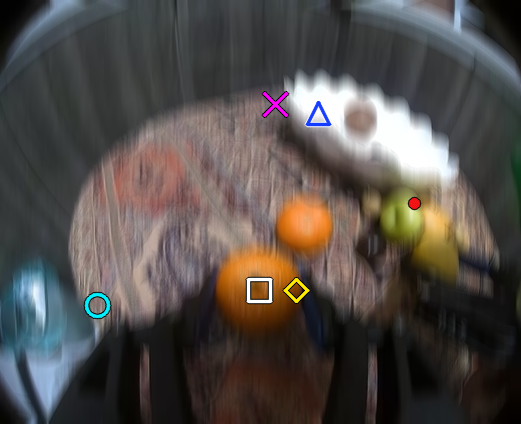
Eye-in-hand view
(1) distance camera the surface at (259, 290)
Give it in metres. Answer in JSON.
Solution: {"value_m": 0.088}
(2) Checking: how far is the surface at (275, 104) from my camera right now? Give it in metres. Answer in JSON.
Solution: {"value_m": 0.336}
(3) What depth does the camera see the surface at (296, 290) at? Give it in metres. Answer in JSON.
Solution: {"value_m": 0.094}
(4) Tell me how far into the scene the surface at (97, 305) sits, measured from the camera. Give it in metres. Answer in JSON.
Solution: {"value_m": 0.119}
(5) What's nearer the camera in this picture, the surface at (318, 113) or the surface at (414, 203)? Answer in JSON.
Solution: {"value": "surface at (414, 203)"}
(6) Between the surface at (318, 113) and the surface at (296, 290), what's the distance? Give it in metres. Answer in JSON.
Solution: {"value_m": 0.295}
